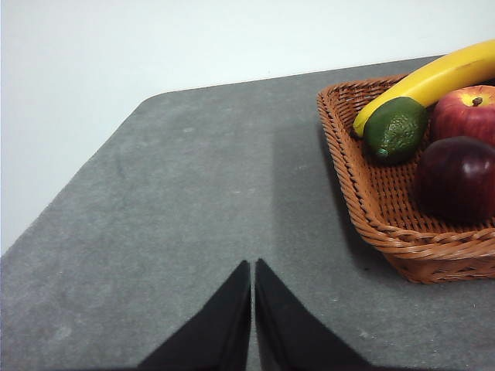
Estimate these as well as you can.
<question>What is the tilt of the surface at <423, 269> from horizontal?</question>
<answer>70 deg</answer>
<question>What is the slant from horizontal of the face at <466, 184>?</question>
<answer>68 deg</answer>
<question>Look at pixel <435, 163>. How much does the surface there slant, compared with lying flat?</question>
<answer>57 deg</answer>
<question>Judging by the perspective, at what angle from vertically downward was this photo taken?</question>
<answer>58 deg</answer>
